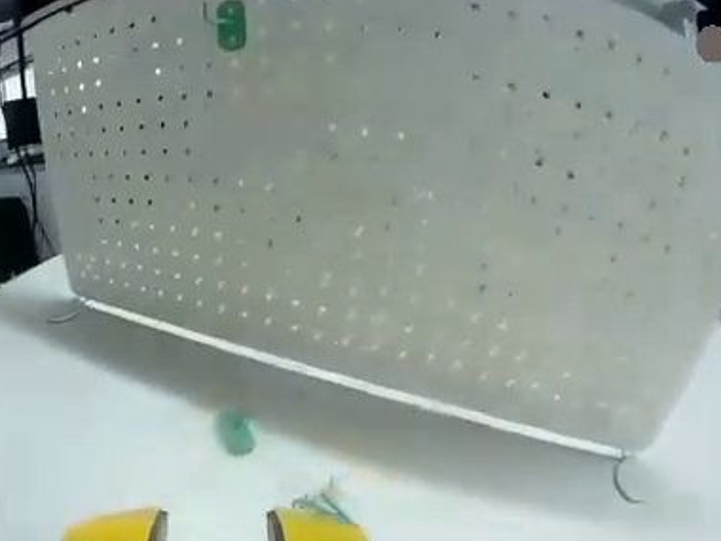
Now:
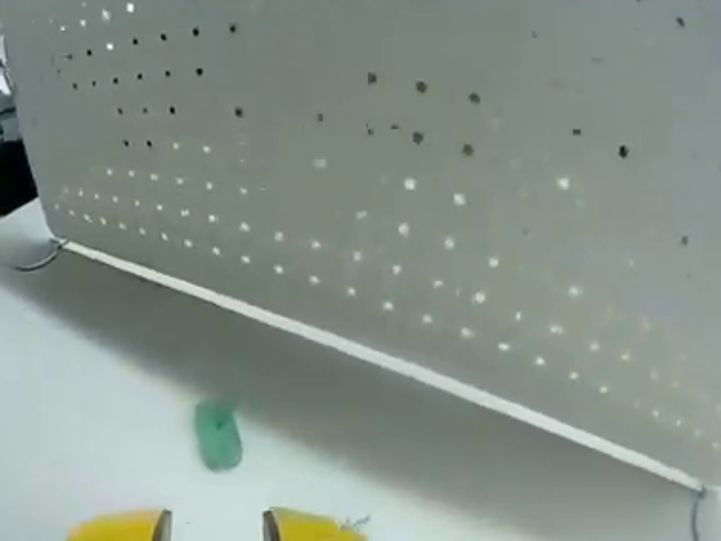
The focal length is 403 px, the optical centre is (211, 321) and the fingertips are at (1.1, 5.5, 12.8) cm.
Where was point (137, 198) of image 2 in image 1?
[158, 268]
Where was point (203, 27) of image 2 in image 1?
[216, 142]
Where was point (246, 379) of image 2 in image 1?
[252, 398]
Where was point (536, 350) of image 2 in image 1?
[480, 367]
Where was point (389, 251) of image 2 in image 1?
[359, 306]
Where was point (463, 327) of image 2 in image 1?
[420, 354]
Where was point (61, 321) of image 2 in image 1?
[97, 363]
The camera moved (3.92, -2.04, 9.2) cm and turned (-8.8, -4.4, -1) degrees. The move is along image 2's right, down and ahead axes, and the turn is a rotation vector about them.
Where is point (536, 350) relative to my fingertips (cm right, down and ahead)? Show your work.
In image 1: (480, 367)
Lens distortion: too large to triangulate
Estimated depth ≈ 17.4 cm
Right of the camera ≈ 18.5 cm
Down from the camera ≈ 1.6 cm
From the fingertips = (right, down, depth) − fingertips = (18.5, 1.6, 17.4) − (1.1, 5.5, 12.8) = (17.4, -3.9, 4.6) cm
Between the fingers? no
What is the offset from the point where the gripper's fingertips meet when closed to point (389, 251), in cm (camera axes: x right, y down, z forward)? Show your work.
In image 1: (359, 306)
Lens distortion: too large to triangulate
Estimated depth ≈ 20.6 cm
Right of the camera ≈ 9.9 cm
Down from the camera ≈ -3.9 cm
From the fingertips = (right, down, depth) − fingertips = (9.9, -3.9, 20.6) − (1.1, 5.5, 12.8) = (8.8, -9.4, 7.8) cm
Between the fingers? no
